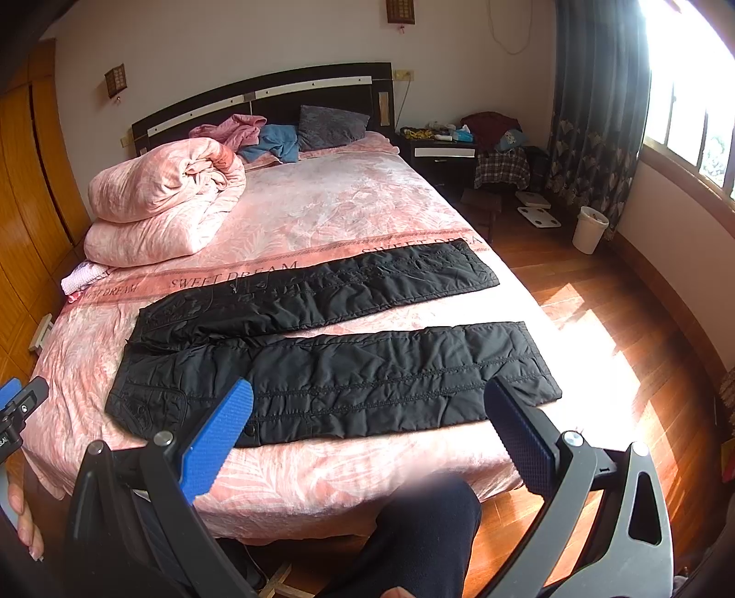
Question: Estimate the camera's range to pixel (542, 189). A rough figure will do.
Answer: The depth is 215 cm.

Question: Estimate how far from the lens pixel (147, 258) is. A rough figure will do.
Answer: Depth: 78 cm.

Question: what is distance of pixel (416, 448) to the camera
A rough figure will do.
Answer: Depth: 39 cm.

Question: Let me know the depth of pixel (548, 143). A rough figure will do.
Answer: Depth: 198 cm.

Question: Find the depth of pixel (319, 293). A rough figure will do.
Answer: About 63 cm from the camera.

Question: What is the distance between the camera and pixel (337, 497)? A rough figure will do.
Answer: Roughly 35 cm from the viewpoint.

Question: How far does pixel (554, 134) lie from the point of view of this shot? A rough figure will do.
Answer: The depth is 180 cm.

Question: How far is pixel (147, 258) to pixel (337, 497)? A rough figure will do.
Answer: I'd say 97 cm.

